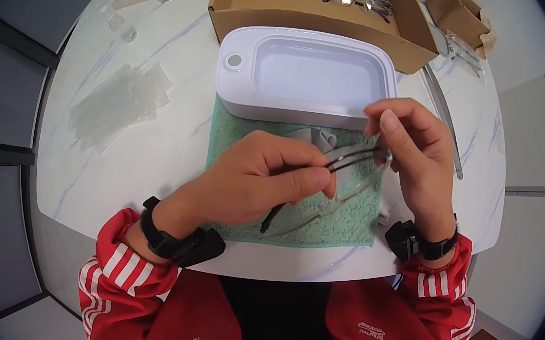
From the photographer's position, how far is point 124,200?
0.861 feet

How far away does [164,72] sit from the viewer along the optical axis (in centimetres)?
26.9

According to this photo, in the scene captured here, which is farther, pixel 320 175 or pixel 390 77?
pixel 390 77

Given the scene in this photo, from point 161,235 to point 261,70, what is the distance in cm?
22.1

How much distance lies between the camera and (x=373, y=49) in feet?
0.679

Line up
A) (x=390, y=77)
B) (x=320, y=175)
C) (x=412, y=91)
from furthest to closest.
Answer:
(x=412, y=91) > (x=390, y=77) > (x=320, y=175)

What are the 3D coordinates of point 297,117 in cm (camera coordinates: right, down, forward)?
(3.2, -6.7, 26.2)

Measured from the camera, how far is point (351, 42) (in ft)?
0.688

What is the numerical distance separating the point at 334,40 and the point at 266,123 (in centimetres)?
14.1

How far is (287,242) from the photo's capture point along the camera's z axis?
0.266 m

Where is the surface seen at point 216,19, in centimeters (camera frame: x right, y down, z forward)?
(-6.7, -18.5, 20.0)

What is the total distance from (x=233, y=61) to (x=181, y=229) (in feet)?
0.590

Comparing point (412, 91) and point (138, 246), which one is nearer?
point (138, 246)

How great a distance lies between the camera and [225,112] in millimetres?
266

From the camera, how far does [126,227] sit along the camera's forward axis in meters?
0.209

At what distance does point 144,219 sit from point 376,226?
11.86 inches

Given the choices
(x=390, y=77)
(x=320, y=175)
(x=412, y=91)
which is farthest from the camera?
(x=412, y=91)

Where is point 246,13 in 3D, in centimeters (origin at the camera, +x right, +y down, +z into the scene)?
(-2.8, -18.3, 19.3)

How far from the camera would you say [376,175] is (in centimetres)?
27.1

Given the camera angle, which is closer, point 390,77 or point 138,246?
point 138,246

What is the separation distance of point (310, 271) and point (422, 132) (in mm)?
233

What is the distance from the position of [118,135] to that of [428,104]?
52.8 centimetres

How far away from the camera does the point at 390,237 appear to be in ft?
0.722
